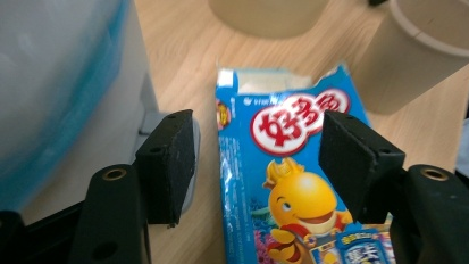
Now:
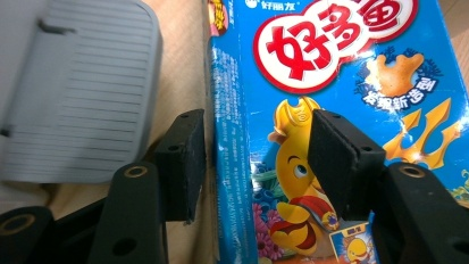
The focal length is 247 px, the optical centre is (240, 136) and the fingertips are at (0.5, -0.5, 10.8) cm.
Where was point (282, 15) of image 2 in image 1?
[267, 107]
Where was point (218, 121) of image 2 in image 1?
[222, 180]
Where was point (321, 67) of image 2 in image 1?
[296, 138]
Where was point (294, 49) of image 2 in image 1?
[277, 127]
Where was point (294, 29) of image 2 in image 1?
[276, 114]
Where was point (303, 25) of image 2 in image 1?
[282, 112]
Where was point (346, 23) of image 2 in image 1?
[309, 110]
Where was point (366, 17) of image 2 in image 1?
[321, 107]
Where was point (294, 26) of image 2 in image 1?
[276, 112]
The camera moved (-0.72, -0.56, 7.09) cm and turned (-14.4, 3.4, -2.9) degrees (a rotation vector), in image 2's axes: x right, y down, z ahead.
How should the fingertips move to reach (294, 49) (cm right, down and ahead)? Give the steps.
Same point in image 1: (277, 127)
Lens distortion: small
Without the rotation = (277, 127) rotated by (14.4, -3.4, 2.9) degrees = (265, 65)
Parallax in x = 265 - 294 = -29 px
Pixels from centre = 265 - 240 = 25 px
Depth = (focal length * move right - pixels from centre * move ahead) / parallax = (247 * (-0.72) - 25 * 7.09) / (-29) = (-177.84 - 177.25) / (-29) = -355.09 / (-29) = 12.2 cm
Right of the camera = (x - centre x) * depth / focal length = (294 - 240) * 12.2 / 247 = 2.7 cm
Down from the camera = (y - centre y) * depth / focal length = (49 - 136) * 12.2 / 247 = -4.3 cm
From the fingertips = (right, down, depth) - fingertips = (2.7, -4.3, 12.2) - (0.5, -0.5, 10.8) = (2.2, -3.8, 1.4) cm
Would closing now pinch that exact spot? no
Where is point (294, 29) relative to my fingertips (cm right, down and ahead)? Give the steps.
Same point in image 1: (276, 114)
Lens distortion: small
Without the rotation = (276, 114) rotated by (14.4, -3.4, 2.9) degrees = (265, 51)
Parallax in x = 265 - 294 = -29 px
Pixels from centre = 265 - 240 = 25 px
Depth = (focal length * move right - pixels from centre * move ahead) / parallax = (247 * (-0.72) - 25 * 7.09) / (-29) = (-177.84 - 177.25) / (-29) = -355.09 / (-29) = 12.2 cm
Right of the camera = (x - centre x) * depth / focal length = (294 - 240) * 12.2 / 247 = 2.7 cm
Down from the camera = (y - centre y) * depth / focal length = (29 - 136) * 12.2 / 247 = -5.3 cm
From the fingertips = (right, down, depth) - fingertips = (2.7, -5.3, 12.2) - (0.5, -0.5, 10.8) = (2.2, -4.8, 1.4) cm
Would closing now pinch that exact spot? no
